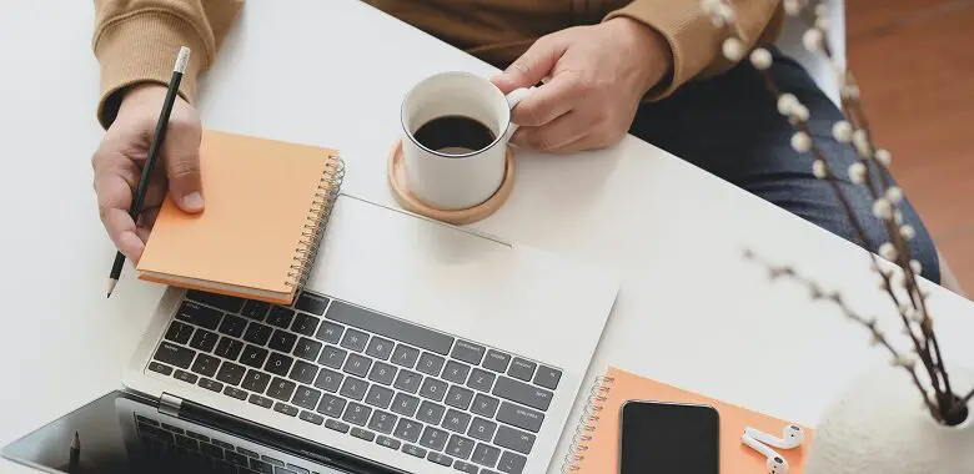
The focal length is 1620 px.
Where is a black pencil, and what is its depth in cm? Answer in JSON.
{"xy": [152, 154], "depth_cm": 116.9}
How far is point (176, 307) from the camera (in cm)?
116.7
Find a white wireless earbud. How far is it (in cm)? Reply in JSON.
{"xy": [782, 442], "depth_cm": 110.4}
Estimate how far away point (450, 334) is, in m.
1.147
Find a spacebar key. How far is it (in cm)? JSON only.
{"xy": [390, 327], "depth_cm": 115.1}
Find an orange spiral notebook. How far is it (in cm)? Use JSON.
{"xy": [246, 220], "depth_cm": 116.6}
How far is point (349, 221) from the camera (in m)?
1.197
